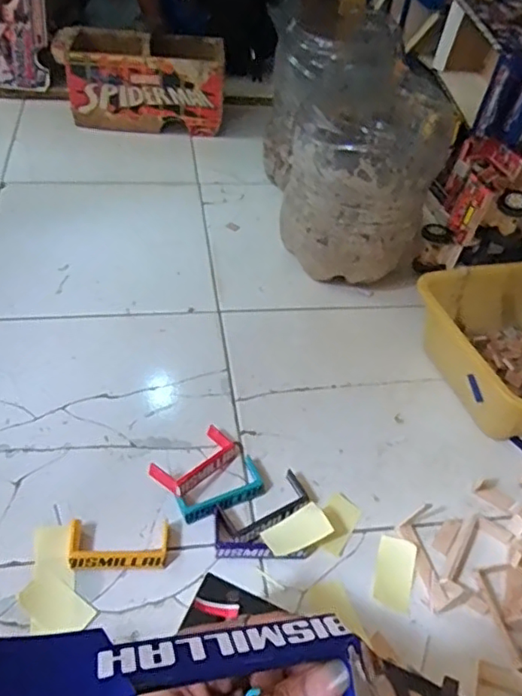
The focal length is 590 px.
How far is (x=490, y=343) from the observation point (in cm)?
95.6

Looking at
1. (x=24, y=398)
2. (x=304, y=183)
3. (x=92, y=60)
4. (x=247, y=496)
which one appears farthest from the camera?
(x=92, y=60)

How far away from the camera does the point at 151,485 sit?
728 mm

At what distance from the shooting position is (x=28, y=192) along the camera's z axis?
1.135 m

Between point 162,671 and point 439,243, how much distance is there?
933mm

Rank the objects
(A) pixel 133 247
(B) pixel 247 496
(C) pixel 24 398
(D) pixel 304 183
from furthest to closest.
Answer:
(A) pixel 133 247, (D) pixel 304 183, (C) pixel 24 398, (B) pixel 247 496

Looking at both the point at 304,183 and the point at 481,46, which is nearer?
the point at 304,183

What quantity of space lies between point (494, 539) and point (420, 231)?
524 millimetres

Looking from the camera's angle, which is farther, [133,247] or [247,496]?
[133,247]

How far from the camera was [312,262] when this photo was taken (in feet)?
3.276

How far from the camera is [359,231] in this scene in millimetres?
929

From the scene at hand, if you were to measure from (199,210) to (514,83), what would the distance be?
581mm

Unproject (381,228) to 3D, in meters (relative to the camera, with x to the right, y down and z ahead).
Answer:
(0.190, -0.189, 0.931)

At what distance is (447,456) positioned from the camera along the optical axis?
815 millimetres

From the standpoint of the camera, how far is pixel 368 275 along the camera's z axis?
1010mm

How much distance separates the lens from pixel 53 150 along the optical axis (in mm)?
1243

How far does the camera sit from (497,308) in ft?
3.121

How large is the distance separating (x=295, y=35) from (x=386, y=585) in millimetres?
878

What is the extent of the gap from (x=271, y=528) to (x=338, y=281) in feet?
1.577

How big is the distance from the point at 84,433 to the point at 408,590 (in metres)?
0.442

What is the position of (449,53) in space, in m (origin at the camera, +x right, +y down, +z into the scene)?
(0.335, -0.524, 1.041)

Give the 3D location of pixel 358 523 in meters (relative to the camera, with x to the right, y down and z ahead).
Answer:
(0.119, 0.214, 0.737)

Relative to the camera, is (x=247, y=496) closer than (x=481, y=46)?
Yes
